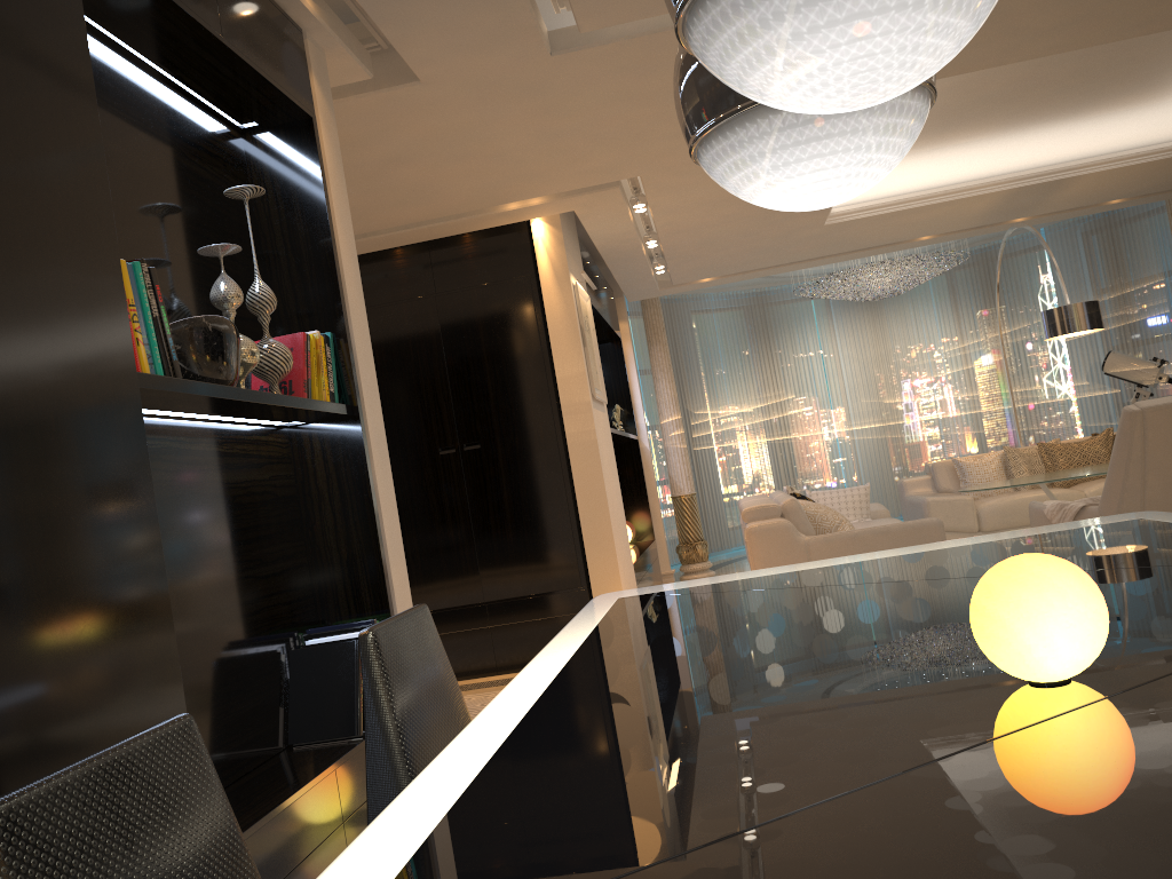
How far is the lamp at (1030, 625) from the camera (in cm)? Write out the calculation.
Opposite edges: (969, 617), (1108, 617)
True size ≈ 13.7 cm
Size in the image = 1108 − 969 = 139 px
Focal length ≈ 1010 px
Distance from the camera = focal length × true size ÷ size in the image = 1010 × 13.7 ÷ 139 = 99.5 cm
